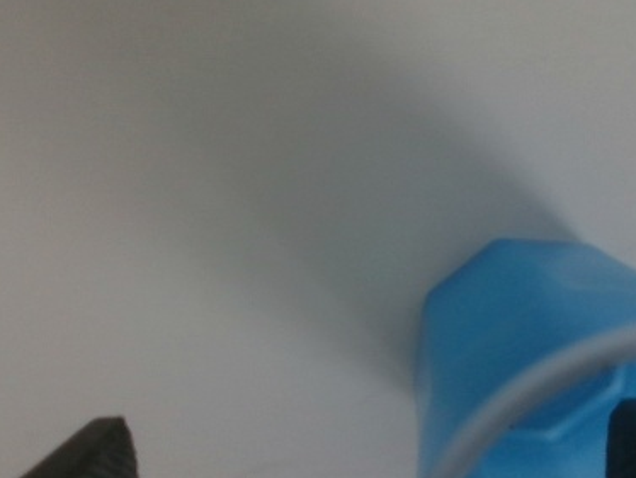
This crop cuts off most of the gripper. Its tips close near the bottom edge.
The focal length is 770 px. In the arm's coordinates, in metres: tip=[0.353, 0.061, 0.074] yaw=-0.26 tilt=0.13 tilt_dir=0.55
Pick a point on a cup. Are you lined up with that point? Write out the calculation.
Cup: at (539, 325)
Where the gripper would land: (347, 347)
Gap right in the image ≈ 0.041 m
Gap up in the image ≈ 0.005 m
Image right, in the arm's axes = (cos(yaw), sin(yaw)) = (cos(-0.26), sin(-0.26)) = (0.966, -0.257)
Image up, in the arm's axes = (-sin(yaw), cos(yaw)) = (0.257, 0.966)
Move = gap right × image right + gap up × image up = 0.041 × (0.966, -0.257) + 0.005 × (0.257, 0.966) = (0.041, -0.006) m
Goal = tip + move = (0.353, 0.061) + (0.041, -0.006) = (0.394, 0.055) m
Length of the move = √(0.041² + (-0.006)²) = 0.041 m
Lined up (within 0.02 m)? 0.041 ≥ 0.02, so no
